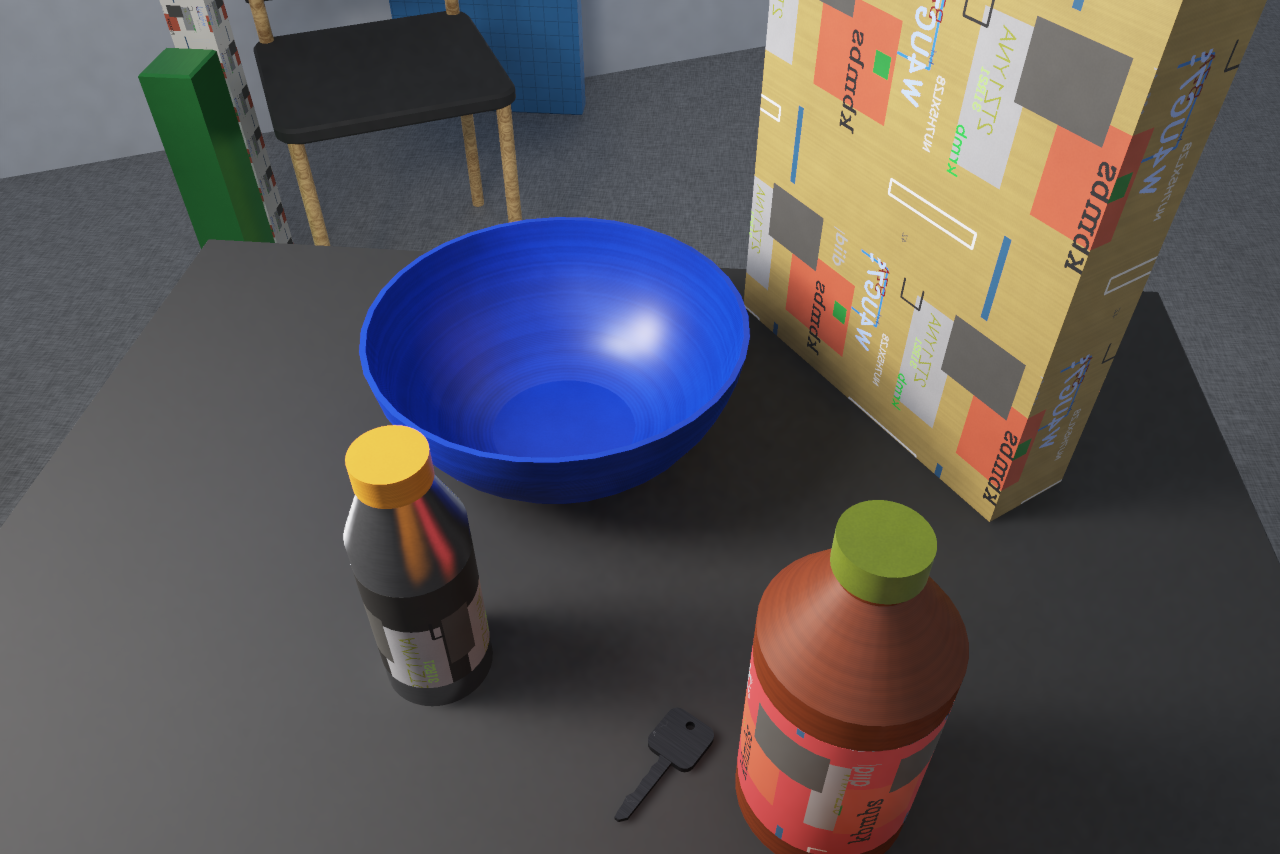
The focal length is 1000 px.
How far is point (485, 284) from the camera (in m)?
0.579
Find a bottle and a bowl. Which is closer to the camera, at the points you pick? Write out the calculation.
Bottle: pixel (415, 569), depth ≈ 37.5 cm
Bowl: pixel (556, 355), depth ≈ 59.3 cm
Compare the depths: 37.5 < 59.3
Closer: bottle
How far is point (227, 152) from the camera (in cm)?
167.7
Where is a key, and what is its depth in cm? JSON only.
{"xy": [670, 752], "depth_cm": 42.0}
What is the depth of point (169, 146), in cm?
163.8
